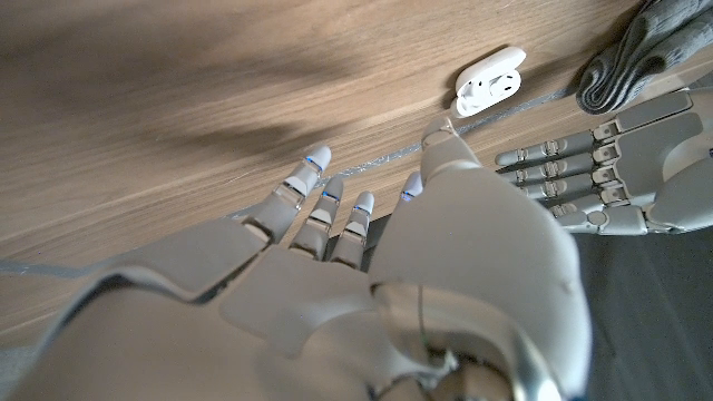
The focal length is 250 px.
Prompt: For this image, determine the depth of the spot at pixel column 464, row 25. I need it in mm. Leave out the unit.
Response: 175

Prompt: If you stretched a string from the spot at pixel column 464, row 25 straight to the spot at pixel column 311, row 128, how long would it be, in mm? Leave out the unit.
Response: 132

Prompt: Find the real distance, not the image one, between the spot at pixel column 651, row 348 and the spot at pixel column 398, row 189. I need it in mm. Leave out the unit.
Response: 693

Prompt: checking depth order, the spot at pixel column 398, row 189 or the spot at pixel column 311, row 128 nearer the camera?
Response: spot at pixel column 311, row 128

